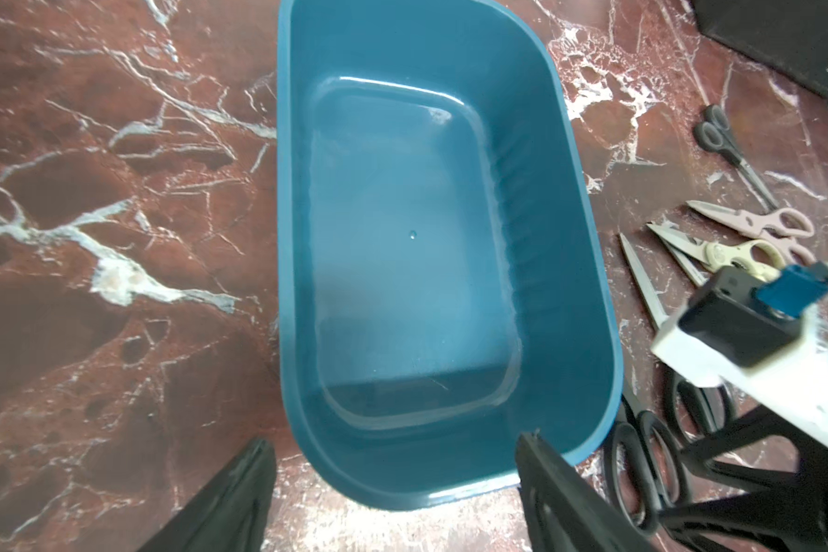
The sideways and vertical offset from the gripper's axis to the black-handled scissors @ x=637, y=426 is 17.6 cm to the right and 11.0 cm down.
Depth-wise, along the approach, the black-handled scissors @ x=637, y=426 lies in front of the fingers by 9.3 cm.
